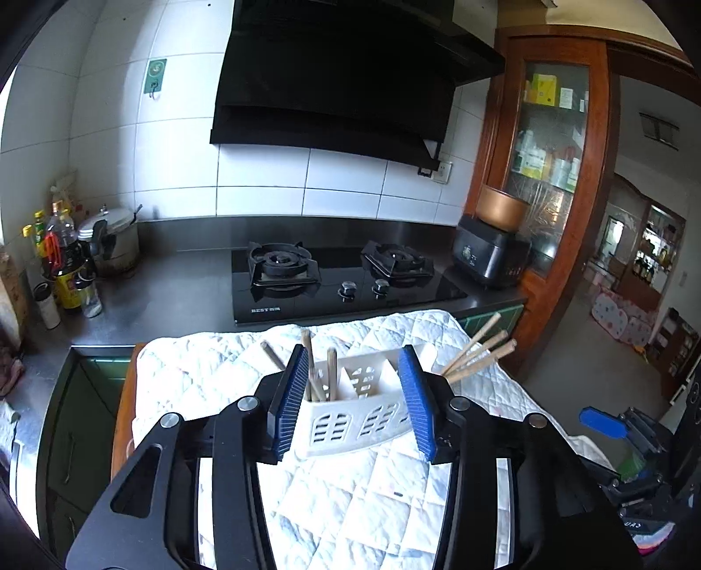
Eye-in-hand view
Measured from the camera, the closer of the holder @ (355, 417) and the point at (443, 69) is the holder @ (355, 417).
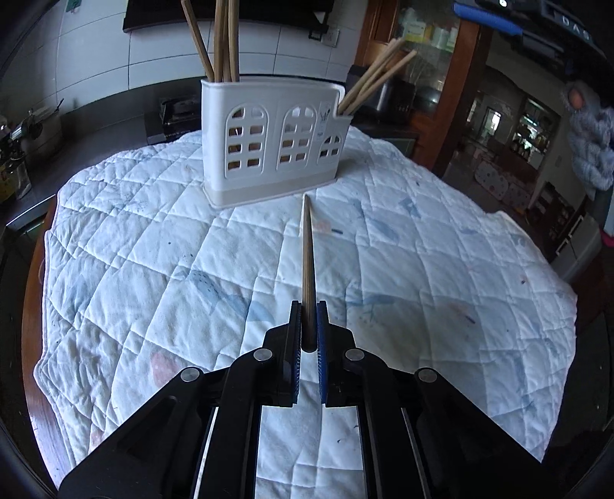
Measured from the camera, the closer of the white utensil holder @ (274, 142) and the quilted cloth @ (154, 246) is the quilted cloth.
